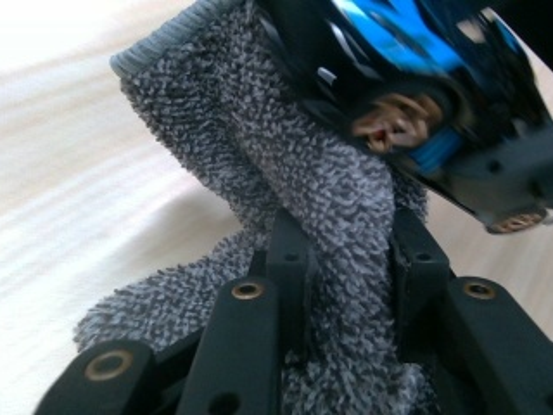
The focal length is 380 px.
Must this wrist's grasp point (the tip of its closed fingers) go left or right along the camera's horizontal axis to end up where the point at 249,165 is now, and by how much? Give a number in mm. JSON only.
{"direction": "left", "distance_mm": 26}

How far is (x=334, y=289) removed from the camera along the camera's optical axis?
3.20 inches

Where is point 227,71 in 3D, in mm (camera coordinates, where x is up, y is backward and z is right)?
(33, -92, -12)

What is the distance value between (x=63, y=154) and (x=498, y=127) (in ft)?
0.55

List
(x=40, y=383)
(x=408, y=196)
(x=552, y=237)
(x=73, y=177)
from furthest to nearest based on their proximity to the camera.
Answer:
(x=552, y=237)
(x=73, y=177)
(x=40, y=383)
(x=408, y=196)

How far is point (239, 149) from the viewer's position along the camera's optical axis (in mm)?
105

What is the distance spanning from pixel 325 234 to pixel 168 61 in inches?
2.21

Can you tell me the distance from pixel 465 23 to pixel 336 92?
0.136 ft

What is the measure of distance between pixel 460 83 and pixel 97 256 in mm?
144

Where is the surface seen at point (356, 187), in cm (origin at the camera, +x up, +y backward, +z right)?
(0.4, -8.2, 1.8)

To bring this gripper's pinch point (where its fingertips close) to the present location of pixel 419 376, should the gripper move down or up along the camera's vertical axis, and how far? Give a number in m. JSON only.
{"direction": "down", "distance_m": 0.029}

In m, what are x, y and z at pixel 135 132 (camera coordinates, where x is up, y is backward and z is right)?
(0.036, -0.183, -0.066)

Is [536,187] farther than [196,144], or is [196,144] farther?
[196,144]

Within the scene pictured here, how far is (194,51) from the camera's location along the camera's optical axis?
0.09 meters

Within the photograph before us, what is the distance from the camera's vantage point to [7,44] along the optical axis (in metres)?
0.18

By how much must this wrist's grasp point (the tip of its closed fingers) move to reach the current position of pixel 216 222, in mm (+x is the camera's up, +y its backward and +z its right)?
(1, -66, -46)

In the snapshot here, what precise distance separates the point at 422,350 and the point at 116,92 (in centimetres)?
17.7

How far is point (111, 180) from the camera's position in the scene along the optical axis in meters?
0.17

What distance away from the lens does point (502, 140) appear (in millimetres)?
85

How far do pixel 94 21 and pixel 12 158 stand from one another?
0.09 metres

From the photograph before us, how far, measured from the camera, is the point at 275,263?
75 mm

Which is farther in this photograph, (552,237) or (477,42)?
(552,237)

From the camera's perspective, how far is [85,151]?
0.564 feet

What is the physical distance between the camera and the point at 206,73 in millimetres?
95

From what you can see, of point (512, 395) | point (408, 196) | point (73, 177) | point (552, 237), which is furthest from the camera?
point (552, 237)

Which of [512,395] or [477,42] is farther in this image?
[477,42]

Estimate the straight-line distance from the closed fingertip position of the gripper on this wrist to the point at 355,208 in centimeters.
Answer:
3.2
